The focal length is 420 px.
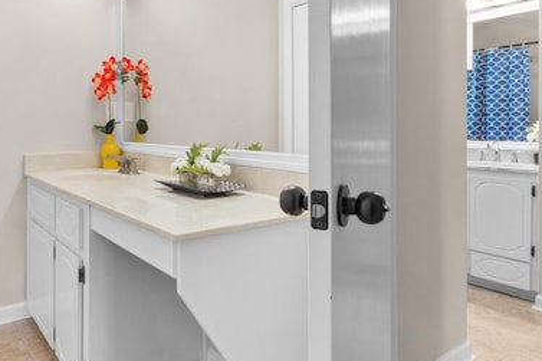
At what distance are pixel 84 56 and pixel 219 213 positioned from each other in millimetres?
1649

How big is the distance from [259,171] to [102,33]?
4.91 ft

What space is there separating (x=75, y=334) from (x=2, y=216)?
103 centimetres

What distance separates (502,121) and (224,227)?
1247 mm

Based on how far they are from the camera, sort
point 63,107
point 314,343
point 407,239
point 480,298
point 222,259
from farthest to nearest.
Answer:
point 63,107 > point 480,298 > point 407,239 > point 222,259 > point 314,343

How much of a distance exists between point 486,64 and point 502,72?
0.07m

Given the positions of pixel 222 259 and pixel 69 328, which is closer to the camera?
pixel 222 259

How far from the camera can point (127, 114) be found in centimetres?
249

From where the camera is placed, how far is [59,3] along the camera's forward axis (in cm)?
225

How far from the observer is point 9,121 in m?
2.14

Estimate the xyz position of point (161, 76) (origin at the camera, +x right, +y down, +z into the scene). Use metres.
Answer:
(-0.60, -0.57, 2.23)

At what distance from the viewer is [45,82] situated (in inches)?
88.1

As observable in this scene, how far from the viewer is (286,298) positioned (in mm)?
1325

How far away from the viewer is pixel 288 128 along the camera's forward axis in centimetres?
160

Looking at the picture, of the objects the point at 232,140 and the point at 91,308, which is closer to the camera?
the point at 91,308

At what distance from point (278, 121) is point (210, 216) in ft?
1.76

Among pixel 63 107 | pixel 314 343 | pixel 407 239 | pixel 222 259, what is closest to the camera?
pixel 314 343

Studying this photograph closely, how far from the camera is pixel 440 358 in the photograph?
5.06 feet

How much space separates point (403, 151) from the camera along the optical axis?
1397mm

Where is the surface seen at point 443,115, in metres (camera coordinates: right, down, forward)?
(0.57, -0.22, 1.50)

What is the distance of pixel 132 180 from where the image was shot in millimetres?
2038

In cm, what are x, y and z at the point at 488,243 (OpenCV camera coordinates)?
(84, 24, 181)
